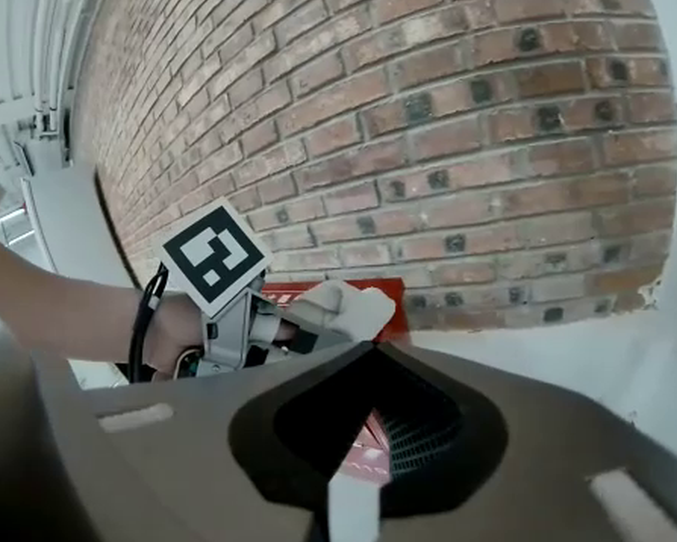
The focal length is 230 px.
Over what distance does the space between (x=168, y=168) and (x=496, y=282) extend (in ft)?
3.368

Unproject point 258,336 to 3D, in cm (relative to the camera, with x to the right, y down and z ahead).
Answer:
(-6.4, 5.3, 18.4)

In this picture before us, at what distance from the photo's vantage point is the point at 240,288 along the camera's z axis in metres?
0.160

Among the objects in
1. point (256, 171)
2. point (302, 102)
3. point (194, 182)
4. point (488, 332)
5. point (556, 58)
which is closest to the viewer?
point (556, 58)

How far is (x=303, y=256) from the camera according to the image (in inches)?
21.90

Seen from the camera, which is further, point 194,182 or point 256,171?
point 194,182

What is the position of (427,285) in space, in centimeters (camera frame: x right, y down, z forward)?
(17.7, 3.2, 43.9)

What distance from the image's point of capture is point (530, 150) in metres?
0.232

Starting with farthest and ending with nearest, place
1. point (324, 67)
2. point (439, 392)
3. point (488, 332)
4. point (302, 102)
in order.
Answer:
point (488, 332) > point (302, 102) > point (324, 67) > point (439, 392)

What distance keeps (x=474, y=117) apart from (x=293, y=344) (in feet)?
1.219

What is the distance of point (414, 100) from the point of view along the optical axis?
27.6 cm

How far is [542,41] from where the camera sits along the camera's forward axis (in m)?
0.137

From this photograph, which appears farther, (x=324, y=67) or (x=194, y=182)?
(x=194, y=182)

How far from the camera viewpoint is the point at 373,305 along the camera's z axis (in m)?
0.245

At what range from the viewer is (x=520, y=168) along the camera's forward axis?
25.3 cm

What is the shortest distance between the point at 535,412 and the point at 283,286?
18.31 inches

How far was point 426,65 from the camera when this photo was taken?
238mm

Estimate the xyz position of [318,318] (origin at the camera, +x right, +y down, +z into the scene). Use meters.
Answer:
(-0.021, 0.050, 0.245)

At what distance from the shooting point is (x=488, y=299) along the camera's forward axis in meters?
0.391

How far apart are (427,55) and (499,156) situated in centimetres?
19.2

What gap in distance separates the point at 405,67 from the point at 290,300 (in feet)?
1.439

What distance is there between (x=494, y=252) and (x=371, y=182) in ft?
0.831
